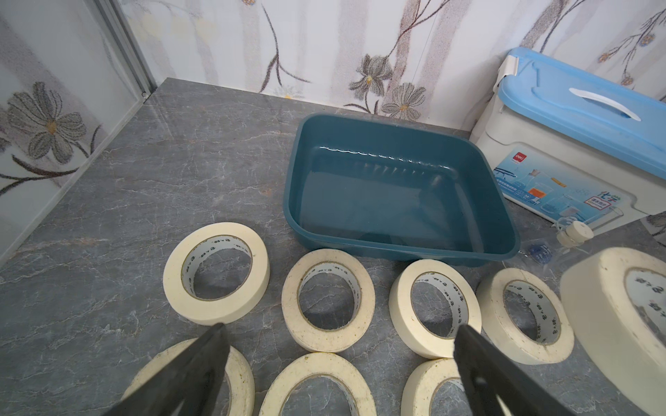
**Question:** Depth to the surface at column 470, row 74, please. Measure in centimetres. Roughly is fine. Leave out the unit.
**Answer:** 53

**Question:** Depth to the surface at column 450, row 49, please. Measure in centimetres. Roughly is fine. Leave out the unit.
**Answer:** 49

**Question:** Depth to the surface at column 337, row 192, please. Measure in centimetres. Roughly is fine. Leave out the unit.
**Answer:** 42

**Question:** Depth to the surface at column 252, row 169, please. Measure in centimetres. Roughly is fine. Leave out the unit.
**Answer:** 42

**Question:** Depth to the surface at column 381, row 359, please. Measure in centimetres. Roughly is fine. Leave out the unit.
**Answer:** 29

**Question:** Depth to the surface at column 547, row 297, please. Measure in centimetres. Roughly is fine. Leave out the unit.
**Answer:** 34

